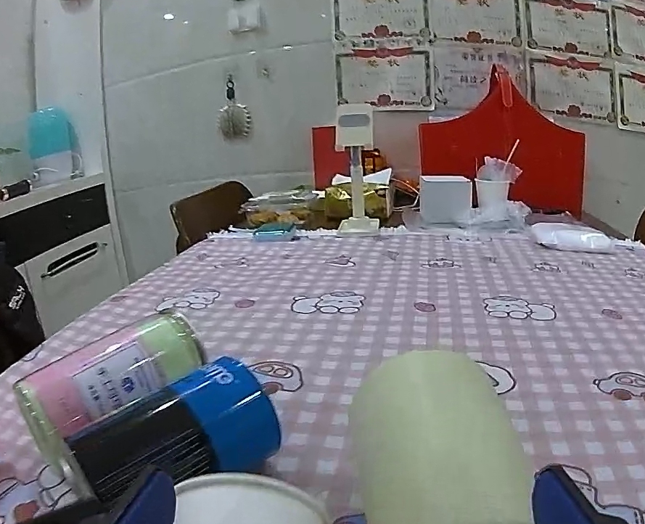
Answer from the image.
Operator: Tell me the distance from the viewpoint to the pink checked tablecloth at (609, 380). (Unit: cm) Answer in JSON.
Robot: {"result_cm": 29.4}
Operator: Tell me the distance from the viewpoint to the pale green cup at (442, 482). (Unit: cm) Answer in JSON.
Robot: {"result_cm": 13.7}
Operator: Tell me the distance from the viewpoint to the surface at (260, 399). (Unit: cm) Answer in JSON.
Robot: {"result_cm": 22.4}
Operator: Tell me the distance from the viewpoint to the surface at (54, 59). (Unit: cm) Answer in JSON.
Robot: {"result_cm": 135.9}
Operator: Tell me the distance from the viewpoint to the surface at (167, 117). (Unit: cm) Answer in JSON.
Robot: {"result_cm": 136.8}
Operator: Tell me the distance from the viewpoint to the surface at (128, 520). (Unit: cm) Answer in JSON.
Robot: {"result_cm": 7.9}
